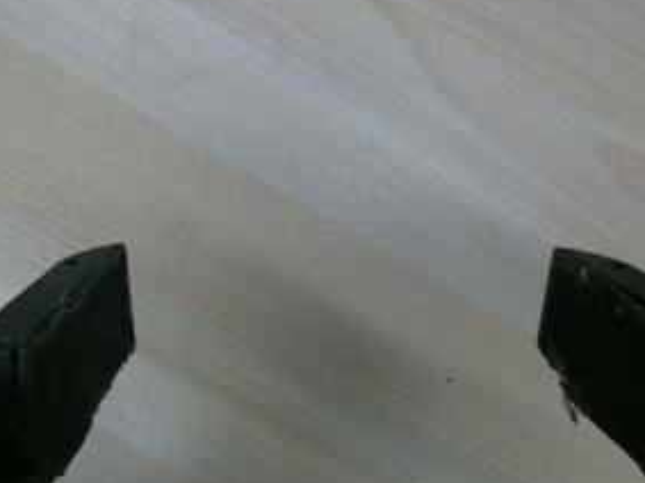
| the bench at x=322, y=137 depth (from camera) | 149 millimetres |
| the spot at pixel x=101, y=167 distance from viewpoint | 138 millimetres |
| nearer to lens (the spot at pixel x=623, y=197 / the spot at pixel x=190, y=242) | the spot at pixel x=190, y=242 |
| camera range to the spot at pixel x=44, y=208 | 133 millimetres |
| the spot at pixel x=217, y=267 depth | 139 millimetres |
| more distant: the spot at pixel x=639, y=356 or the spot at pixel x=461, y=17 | the spot at pixel x=461, y=17 |
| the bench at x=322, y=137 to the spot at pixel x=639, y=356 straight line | 100 millimetres |
